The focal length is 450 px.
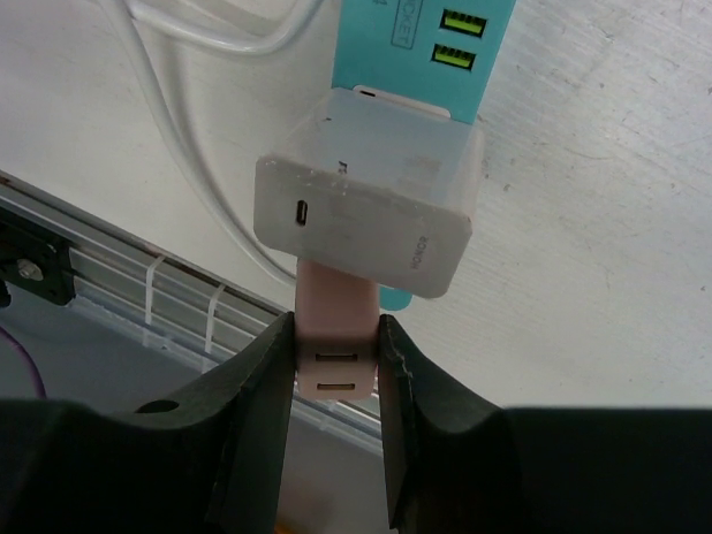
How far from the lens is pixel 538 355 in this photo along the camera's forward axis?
0.242 m

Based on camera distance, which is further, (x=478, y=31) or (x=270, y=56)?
(x=270, y=56)

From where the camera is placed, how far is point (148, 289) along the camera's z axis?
31.3 centimetres

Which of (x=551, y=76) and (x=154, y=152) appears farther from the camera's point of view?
(x=154, y=152)

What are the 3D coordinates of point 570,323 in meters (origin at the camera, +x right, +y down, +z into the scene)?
(0.107, 0.029, 0.223)

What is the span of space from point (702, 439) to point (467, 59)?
0.129m

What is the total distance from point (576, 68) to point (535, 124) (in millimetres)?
23

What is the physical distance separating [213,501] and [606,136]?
17.2cm

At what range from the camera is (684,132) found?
15.7 cm

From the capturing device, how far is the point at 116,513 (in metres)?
0.039

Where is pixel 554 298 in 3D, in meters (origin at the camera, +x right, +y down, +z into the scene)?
(0.096, 0.015, 0.217)

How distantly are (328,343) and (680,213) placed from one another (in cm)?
14.7

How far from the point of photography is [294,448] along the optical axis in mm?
397

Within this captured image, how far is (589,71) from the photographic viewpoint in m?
0.154

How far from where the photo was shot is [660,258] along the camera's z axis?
0.188 metres

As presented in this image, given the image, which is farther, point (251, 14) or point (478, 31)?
point (251, 14)

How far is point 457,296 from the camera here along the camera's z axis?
0.233 meters

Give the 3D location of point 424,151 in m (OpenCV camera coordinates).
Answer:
(0.019, -0.032, 0.124)

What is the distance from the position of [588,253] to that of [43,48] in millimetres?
265

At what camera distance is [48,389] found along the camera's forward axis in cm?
47.9

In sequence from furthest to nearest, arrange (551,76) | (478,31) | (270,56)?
(270,56), (551,76), (478,31)

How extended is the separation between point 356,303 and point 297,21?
0.106 meters

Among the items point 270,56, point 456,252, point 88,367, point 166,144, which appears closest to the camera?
point 456,252
